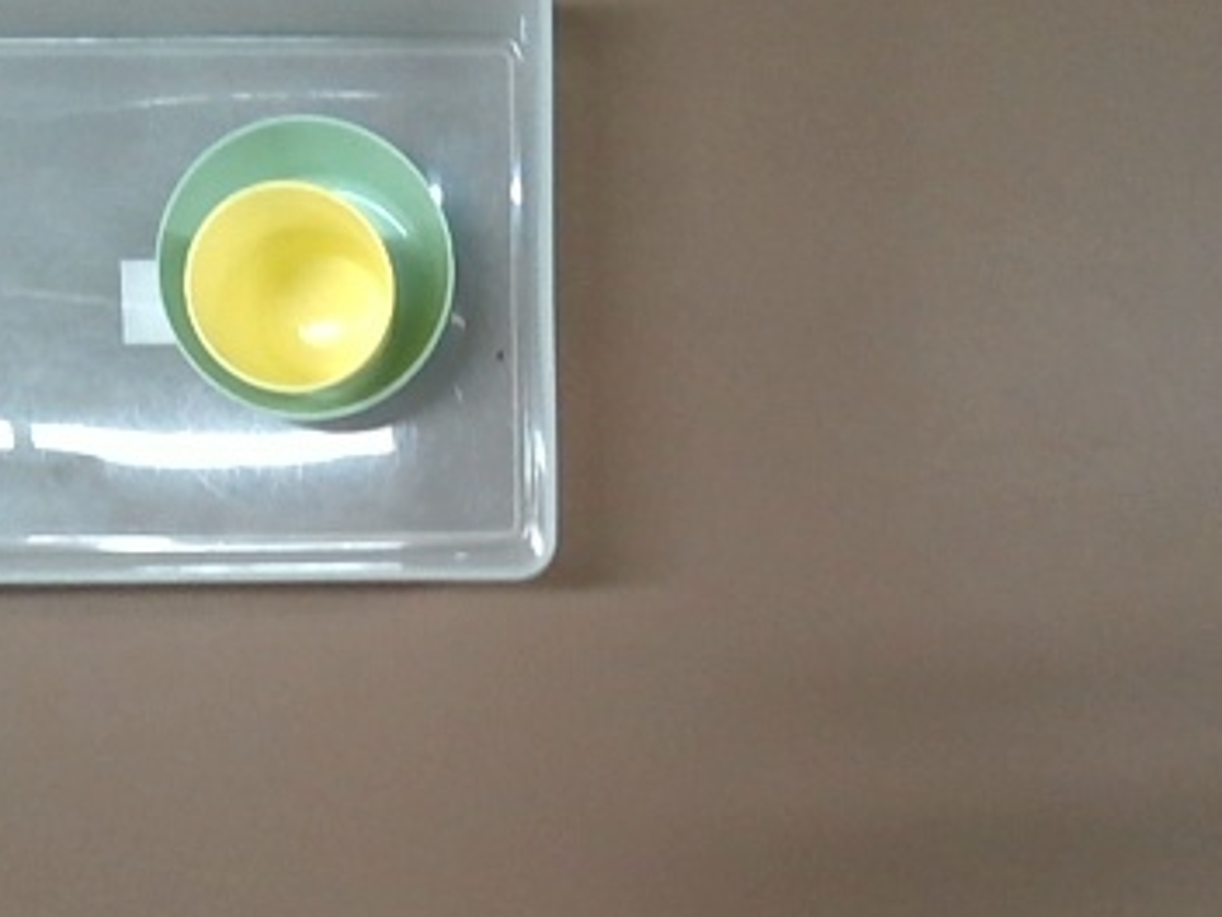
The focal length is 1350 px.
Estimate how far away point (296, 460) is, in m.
0.592
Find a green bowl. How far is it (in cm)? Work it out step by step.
Location: (331, 154)
Edge pixels: (305, 116), (305, 418)
Size in pixels = 418 − 116 = 302 px
Physical size ≈ 12.5 cm
Distance = focal length × physical size / size in pixels = 1350 × 12.5 / 302 = 55.9 cm
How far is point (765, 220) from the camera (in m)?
0.589
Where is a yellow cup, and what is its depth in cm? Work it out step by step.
Location: (286, 283)
Edge pixels: (185, 286), (394, 286)
Size in pixels = 394 − 185 = 209 px
Physical size ≈ 7.9 cm
Distance = focal length × physical size / size in pixels = 1350 × 7.9 / 209 = 51.0 cm
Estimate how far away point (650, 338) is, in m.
0.593
